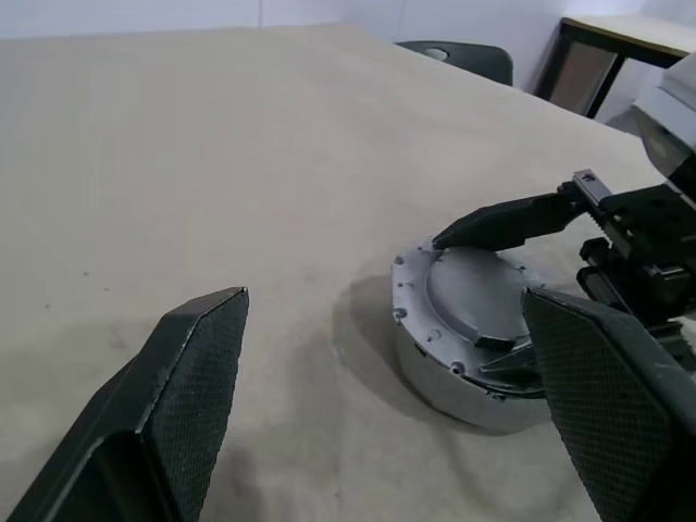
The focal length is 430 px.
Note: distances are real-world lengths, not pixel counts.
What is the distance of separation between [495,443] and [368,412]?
0.06 meters

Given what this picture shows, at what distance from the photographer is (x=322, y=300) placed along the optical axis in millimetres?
235

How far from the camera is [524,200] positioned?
21.7 cm

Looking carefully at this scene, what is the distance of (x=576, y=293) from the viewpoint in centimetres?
27.0

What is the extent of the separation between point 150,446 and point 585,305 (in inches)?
3.12

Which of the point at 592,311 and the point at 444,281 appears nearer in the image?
the point at 592,311

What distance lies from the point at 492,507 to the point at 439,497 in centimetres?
2.0

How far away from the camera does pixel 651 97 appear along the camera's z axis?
0.15m

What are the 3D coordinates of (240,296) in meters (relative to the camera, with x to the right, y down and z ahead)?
(-0.025, 0.007, 0.101)

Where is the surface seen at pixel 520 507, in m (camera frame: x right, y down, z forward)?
(0.066, 0.094, 0.166)

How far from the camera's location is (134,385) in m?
0.06

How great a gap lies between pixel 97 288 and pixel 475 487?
0.660 feet

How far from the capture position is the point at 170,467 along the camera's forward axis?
0.06 meters

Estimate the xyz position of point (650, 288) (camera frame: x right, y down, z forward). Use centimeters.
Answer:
(12.0, 0.9, 17.0)

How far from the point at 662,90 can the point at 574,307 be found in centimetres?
11.1

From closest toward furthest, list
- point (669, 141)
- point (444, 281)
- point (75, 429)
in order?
1. point (75, 429)
2. point (669, 141)
3. point (444, 281)

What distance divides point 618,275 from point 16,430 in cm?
25.4

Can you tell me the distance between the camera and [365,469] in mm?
169

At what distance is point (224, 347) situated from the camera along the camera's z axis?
88mm

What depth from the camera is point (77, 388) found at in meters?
0.18

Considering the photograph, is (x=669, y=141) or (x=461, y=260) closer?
(x=669, y=141)

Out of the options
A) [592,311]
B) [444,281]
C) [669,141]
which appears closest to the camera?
[592,311]

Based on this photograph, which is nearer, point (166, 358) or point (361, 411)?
point (166, 358)
